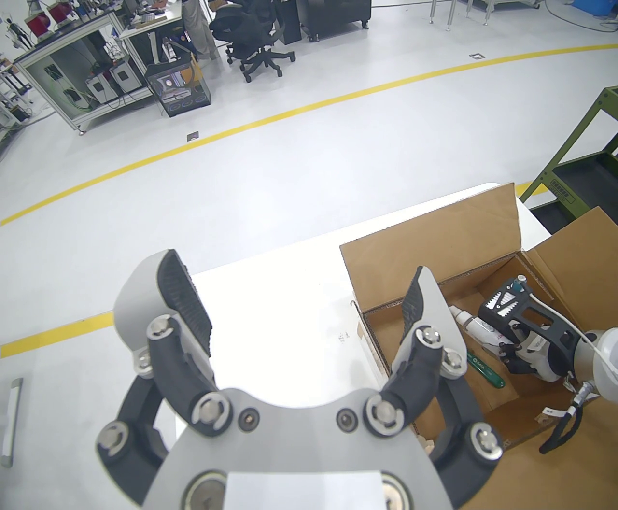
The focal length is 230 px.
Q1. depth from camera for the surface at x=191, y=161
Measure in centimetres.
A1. 198.4 centimetres

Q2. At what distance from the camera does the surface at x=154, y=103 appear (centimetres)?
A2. 265.5 centimetres

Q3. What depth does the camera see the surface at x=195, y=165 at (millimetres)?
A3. 1951 millimetres

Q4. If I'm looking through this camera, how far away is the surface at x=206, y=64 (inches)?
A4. 117.1 inches

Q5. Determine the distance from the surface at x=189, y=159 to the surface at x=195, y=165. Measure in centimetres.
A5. 11.3 centimetres

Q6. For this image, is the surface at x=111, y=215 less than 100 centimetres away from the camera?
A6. no

